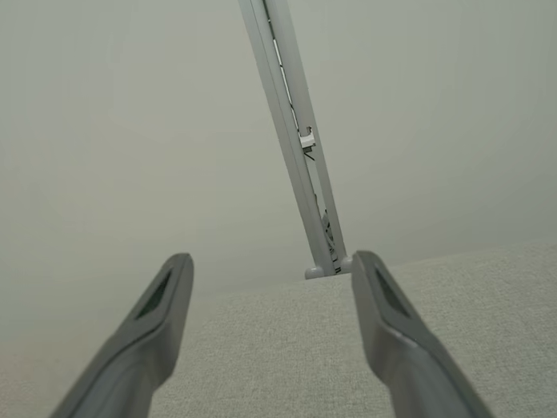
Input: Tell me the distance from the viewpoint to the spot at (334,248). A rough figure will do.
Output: About 76 cm
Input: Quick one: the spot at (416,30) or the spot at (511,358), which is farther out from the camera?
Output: The spot at (416,30)
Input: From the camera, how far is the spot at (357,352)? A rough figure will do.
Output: About 32 cm
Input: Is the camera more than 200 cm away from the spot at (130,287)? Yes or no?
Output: No
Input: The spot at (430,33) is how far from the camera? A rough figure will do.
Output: About 62 cm
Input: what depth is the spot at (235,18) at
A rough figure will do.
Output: About 64 cm
